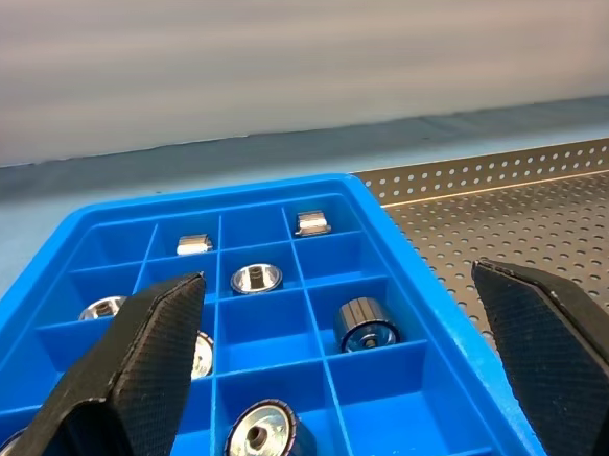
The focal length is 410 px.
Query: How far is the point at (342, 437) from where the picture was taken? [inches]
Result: It's 6.6 in away.
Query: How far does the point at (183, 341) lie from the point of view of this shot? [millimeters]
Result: About 87 mm.
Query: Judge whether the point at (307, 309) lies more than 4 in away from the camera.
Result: yes
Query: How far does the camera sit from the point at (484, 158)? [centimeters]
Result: 49.2 cm.
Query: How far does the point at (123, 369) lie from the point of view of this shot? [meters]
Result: Somewhere near 0.064 m.
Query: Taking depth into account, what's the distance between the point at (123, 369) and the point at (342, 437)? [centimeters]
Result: approx 13.0 cm
